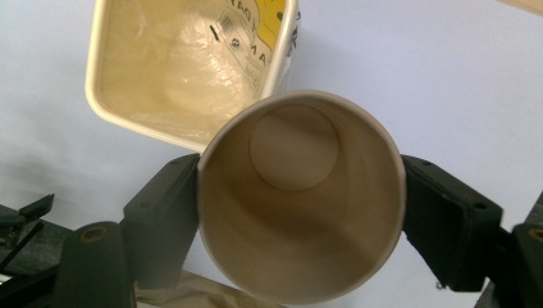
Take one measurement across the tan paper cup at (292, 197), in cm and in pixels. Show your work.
Real size ~ 6.1 cm
Opposite edges: (199, 197), (404, 197)
Apparent size = 404 - 199 = 205 px
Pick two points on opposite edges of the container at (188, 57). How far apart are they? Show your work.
Real size ~ 17.2 cm
Opposite edges: (87, 75), (287, 75)
Apparent size = 287 - 87 = 200 px
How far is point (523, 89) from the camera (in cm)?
34.9
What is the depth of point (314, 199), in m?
0.151
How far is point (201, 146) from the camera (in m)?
0.244
